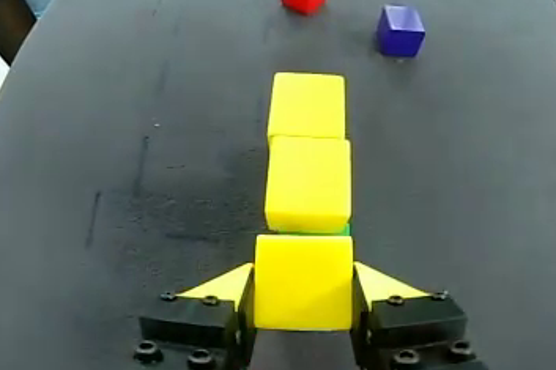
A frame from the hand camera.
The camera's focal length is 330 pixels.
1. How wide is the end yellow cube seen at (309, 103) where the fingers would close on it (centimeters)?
approx. 2.9 centimeters
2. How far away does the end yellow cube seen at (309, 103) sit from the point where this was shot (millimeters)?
approx. 134 millimeters
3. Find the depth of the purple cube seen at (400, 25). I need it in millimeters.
approx. 242 millimeters
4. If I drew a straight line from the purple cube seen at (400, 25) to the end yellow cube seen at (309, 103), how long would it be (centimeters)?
approx. 15.1 centimeters
